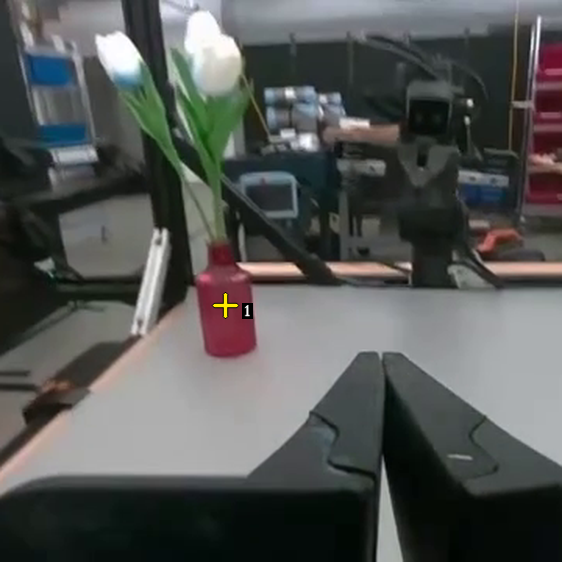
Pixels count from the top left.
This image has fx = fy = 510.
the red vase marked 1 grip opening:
56 mm
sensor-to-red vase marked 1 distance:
537 mm
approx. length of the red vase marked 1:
125 mm
